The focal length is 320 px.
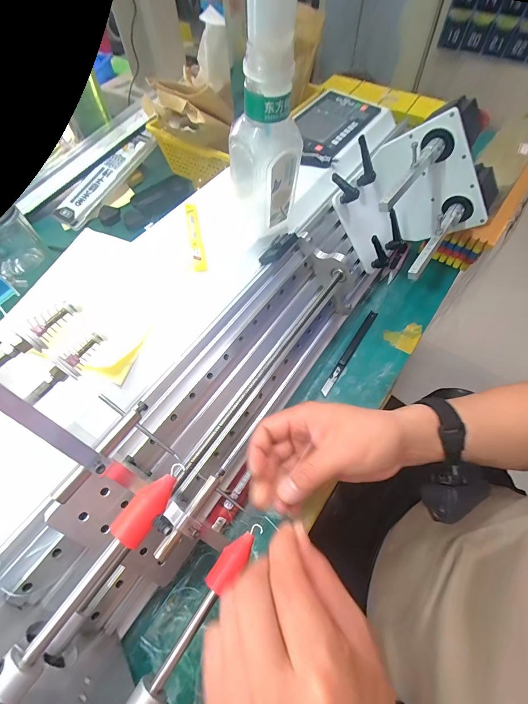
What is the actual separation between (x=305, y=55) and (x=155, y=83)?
26.8 centimetres

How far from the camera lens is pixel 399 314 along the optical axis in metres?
0.47

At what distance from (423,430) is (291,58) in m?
0.32

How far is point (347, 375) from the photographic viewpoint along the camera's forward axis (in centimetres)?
42.4

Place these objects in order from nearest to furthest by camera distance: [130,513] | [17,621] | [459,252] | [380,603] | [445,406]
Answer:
[130,513], [17,621], [445,406], [380,603], [459,252]

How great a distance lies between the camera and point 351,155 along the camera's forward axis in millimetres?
398

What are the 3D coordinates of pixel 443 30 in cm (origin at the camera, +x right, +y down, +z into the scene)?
(70.5, -126.3, 126.4)

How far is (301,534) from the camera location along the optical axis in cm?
21.7

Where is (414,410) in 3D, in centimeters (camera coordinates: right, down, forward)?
(14.0, 5.4, 30.0)

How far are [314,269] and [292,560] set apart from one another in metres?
0.30

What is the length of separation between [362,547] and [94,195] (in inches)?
29.29

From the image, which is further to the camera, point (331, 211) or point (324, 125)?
point (324, 125)

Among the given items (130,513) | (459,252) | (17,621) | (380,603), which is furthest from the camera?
(459,252)

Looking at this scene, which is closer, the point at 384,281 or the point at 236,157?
the point at 236,157

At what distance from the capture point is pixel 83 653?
0.23 meters

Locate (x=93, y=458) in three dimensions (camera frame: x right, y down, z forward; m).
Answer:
(-0.097, 0.061, 0.183)

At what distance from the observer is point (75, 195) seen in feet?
1.94

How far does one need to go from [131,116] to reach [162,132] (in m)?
0.13

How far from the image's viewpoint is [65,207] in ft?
1.91

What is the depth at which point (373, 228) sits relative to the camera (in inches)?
17.75

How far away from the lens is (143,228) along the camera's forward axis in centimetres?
58.3

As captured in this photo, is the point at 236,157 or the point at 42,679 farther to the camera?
the point at 236,157
